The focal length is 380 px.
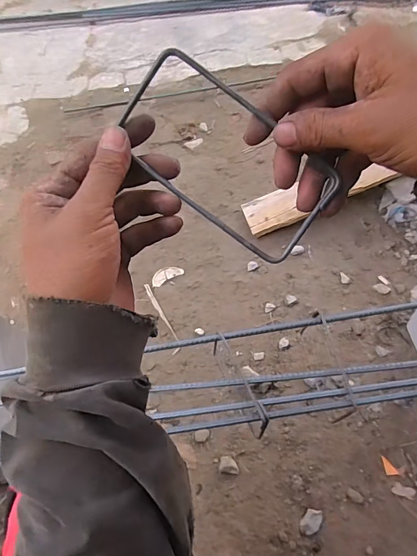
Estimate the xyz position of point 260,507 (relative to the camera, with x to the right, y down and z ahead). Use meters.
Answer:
(0.083, 0.367, 0.613)

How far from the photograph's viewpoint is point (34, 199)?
0.232m

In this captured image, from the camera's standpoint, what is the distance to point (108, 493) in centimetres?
22.2

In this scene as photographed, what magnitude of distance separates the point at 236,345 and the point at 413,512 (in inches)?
15.34

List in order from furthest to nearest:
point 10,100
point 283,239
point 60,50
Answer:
1. point 60,50
2. point 10,100
3. point 283,239

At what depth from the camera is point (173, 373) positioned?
74.4 cm

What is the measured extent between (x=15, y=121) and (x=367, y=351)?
4.046 feet

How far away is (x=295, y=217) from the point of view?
857 mm

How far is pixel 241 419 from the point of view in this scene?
46.6cm

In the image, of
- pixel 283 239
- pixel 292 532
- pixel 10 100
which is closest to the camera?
pixel 292 532

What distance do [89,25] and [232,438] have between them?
169.0cm

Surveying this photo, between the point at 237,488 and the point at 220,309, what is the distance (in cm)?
33.2

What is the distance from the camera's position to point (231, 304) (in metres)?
0.819

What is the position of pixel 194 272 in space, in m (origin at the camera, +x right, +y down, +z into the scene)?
(-0.033, -0.013, 0.879)

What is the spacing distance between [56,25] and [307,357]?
167.4cm

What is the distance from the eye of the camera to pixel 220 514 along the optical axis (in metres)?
0.611

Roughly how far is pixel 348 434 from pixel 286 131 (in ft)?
1.915

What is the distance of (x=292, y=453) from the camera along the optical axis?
65.0 cm

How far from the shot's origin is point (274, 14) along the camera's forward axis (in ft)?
5.105

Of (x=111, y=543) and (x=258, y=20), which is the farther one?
(x=258, y=20)

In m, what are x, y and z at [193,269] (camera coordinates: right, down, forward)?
(-0.035, -0.020, 0.883)

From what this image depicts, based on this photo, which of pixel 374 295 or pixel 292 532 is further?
pixel 374 295

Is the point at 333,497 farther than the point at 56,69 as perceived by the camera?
No
